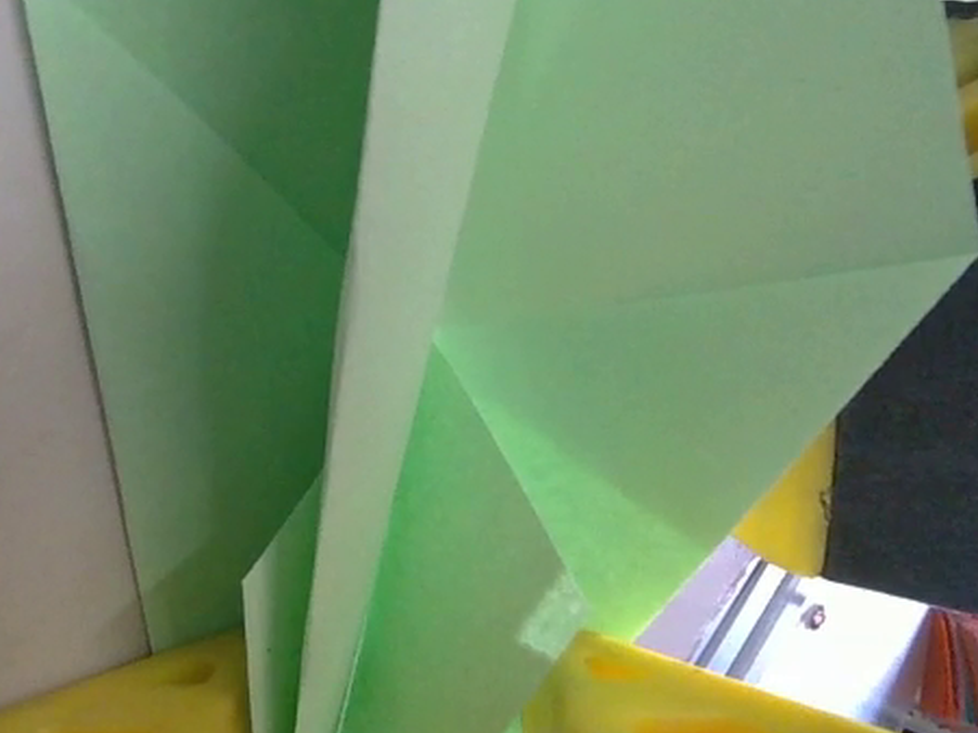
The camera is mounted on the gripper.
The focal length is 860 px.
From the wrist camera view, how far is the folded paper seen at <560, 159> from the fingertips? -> about 6 cm
